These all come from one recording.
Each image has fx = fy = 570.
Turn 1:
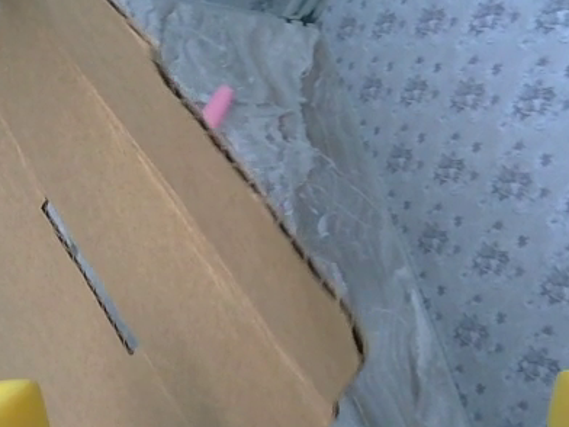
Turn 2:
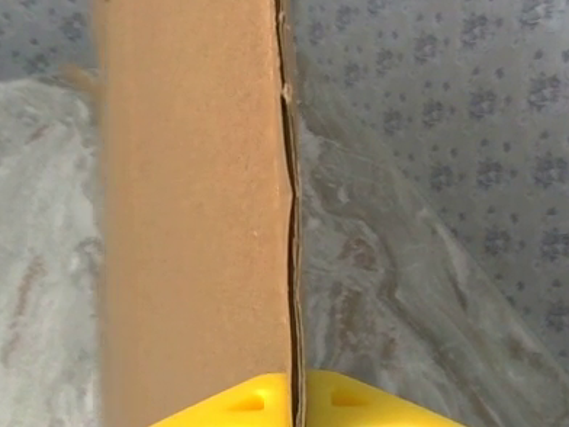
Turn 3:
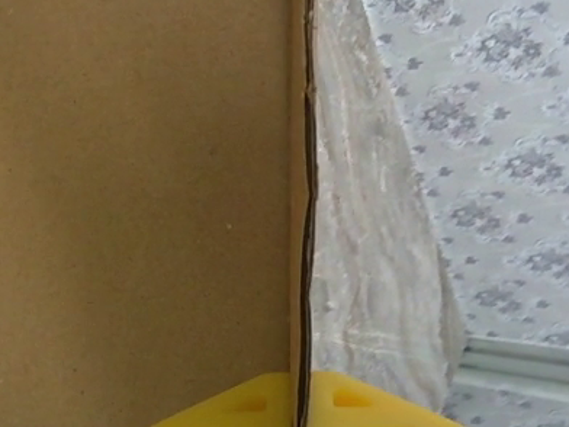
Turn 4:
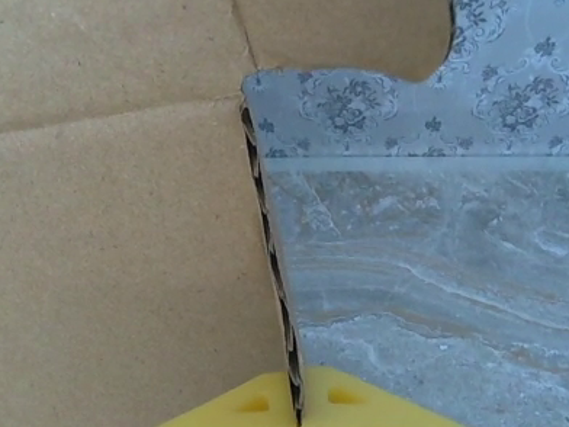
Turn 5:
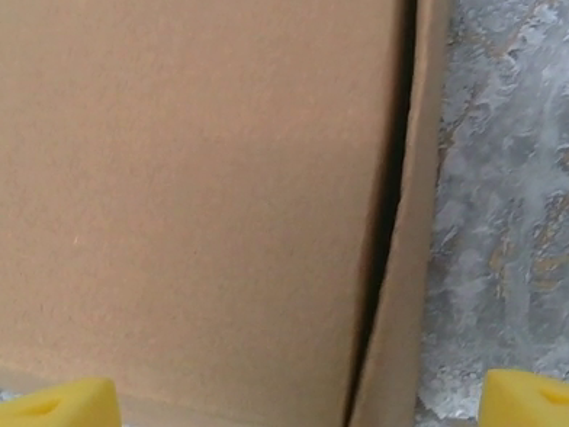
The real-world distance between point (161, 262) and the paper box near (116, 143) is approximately 4 cm.
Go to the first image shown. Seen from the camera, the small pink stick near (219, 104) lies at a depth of 65 cm.
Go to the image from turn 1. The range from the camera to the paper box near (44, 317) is 19 cm.
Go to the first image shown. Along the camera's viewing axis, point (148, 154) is 13 cm out.
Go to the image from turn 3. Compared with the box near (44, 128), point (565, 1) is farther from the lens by 27 cm.
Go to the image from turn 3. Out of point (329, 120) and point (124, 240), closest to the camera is point (124, 240).
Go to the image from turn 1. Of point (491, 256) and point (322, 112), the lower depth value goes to point (491, 256).
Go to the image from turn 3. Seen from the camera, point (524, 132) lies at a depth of 48 cm.
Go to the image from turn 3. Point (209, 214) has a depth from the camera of 13 cm.
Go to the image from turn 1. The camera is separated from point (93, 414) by 18 cm.
